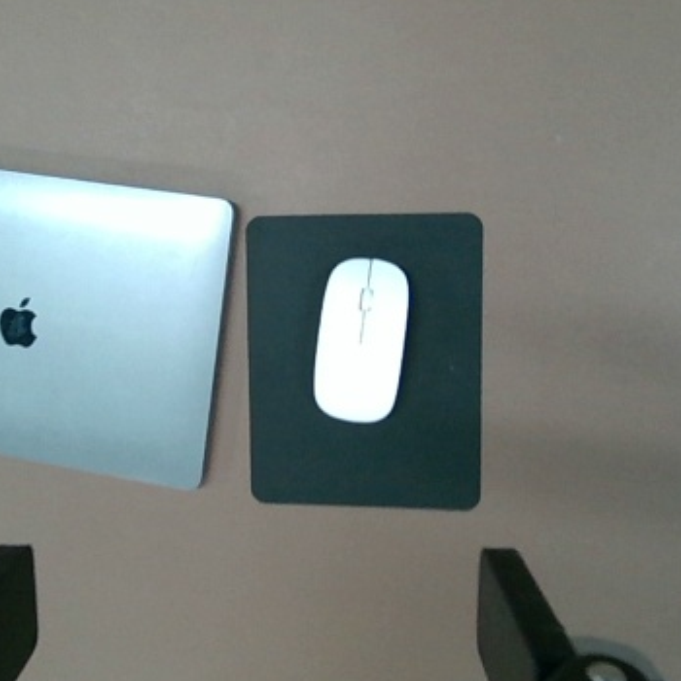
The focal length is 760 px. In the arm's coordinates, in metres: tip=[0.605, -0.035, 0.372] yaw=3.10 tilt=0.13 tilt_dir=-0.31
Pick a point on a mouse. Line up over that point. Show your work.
Mouse: pixel (360, 351)
Spot straight below the gripper: (357, 363)
Gap right in the image ≈ 0.002 m
Gap up in the image ≈ 0.008 m
Image right, in the arm's axes = (cos(yaw), sin(yaw)) = (cos(3.10), sin(3.10)) = (-0.999, 0.042)
Image up, in the arm's axes = (-sin(yaw), cos(yaw)) = (-0.042, -0.999)
Move = gap right × image right + gap up × image up = 0.002 × (-0.999, 0.042) + 0.008 × (-0.042, -0.999) = (-0.002, -0.008) m
New position = tip + move = (0.605, -0.035) + (-0.002, -0.008) = (0.603, -0.043) m
Length of the move = √((-0.002)² + (-0.008)²) = 0.008 m
Already lined up (within 0.02 m)? 0.008 < 0.02, so yes
